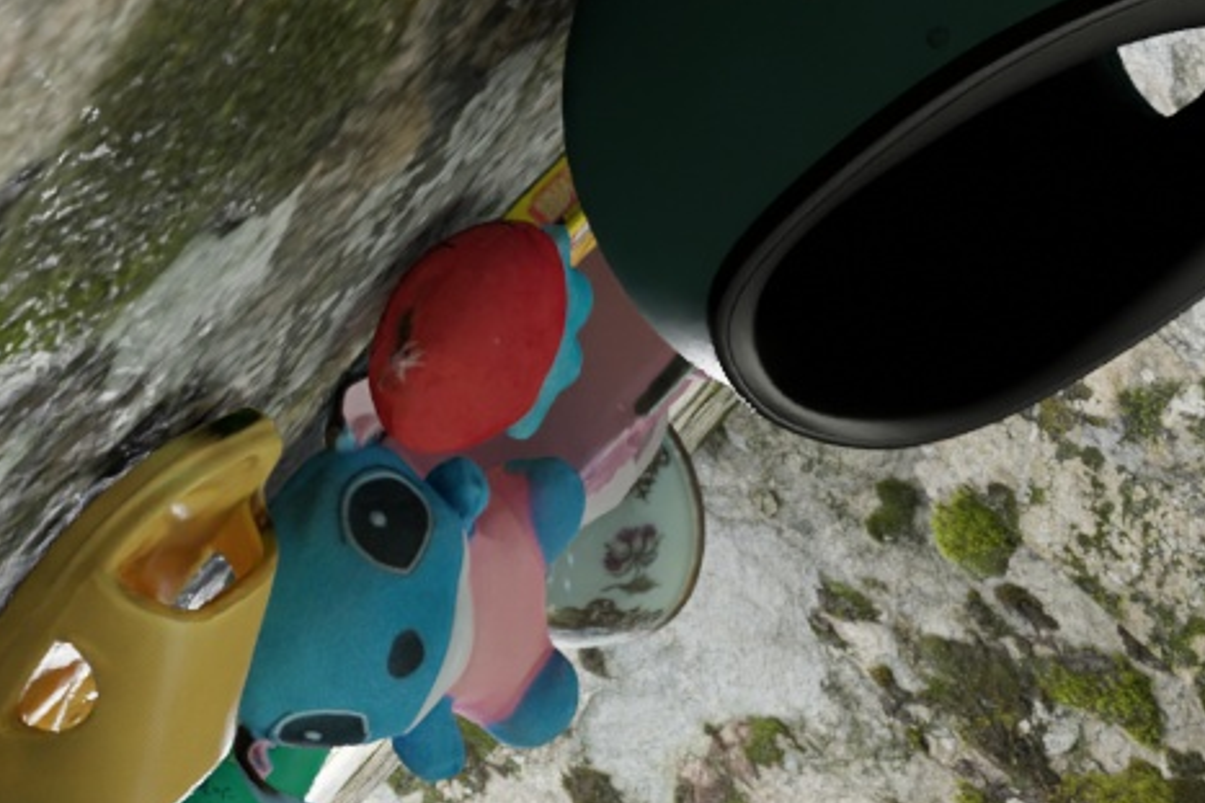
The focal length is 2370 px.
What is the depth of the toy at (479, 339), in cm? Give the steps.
Endpoints: (479, 223), (479, 447)
True size ≈ 8.4 cm
Size in the image = 447 − 223 = 224 px
Depth = focal length × true size ÷ size in the image = 2370 × 8.4 ÷ 224 = 88.9 cm
